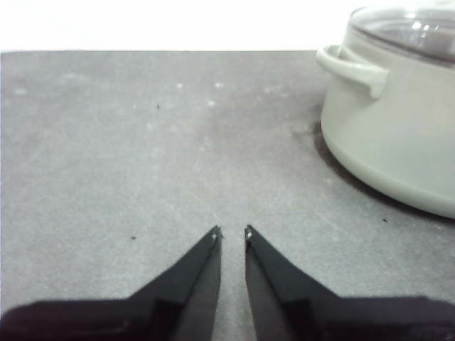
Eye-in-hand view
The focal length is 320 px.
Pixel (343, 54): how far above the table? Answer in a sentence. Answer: It's 117 mm up.
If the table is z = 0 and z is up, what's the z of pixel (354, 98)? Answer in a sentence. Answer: Its height is 89 mm.
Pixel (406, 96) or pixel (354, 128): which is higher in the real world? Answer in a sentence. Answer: It's pixel (406, 96).
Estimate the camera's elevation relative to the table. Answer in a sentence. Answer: It's 200 mm up.
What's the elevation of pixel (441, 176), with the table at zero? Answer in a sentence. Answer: It's 57 mm up.
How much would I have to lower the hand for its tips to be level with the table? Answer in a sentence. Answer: The drop is 100 mm.
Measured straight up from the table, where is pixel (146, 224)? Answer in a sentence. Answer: Its height is 0 mm.
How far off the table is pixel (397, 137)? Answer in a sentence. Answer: It's 74 mm up.
